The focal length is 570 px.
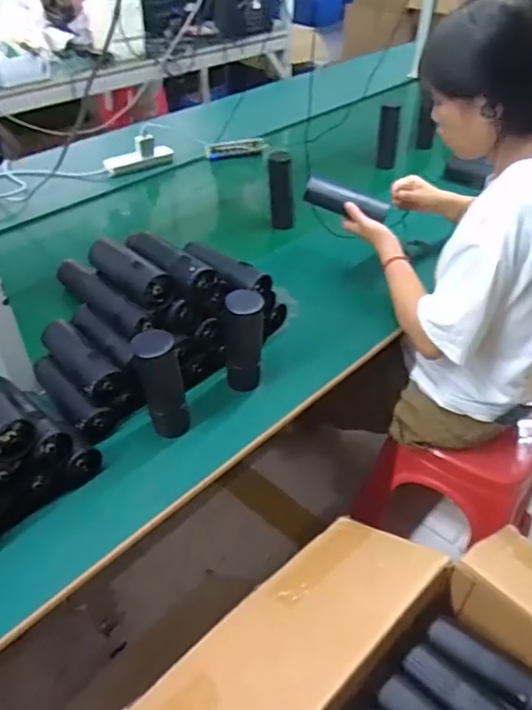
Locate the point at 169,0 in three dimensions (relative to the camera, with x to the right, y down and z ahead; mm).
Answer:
(-409, -1504, 2417)

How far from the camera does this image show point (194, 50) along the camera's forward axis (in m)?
2.53

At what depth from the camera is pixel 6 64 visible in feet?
6.88

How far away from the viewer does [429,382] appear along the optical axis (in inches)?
43.34

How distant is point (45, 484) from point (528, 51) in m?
0.89

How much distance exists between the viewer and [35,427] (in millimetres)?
675

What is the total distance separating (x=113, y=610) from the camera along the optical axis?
1.34 metres

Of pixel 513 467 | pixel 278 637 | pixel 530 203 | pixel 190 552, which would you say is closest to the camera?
pixel 278 637

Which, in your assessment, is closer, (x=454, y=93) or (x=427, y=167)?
(x=454, y=93)

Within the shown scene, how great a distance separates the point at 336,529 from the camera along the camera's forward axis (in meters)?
0.88

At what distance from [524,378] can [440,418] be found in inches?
6.66

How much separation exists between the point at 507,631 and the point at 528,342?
447mm

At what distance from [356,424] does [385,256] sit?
612 mm

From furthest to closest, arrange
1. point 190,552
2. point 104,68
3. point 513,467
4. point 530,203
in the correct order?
point 104,68
point 190,552
point 513,467
point 530,203

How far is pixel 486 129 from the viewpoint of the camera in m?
0.88

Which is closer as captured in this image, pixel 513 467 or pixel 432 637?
pixel 432 637

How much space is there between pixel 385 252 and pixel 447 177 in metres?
0.55

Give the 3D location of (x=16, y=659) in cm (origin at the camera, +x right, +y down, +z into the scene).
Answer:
(-54.4, 66.3, 124.2)

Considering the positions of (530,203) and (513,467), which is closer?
(530,203)

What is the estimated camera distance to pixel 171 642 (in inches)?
41.71

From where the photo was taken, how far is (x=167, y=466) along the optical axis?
806mm

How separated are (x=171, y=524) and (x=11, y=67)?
5.809 ft

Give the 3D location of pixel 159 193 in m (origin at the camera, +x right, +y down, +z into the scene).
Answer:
(-0.307, -0.468, 1.650)
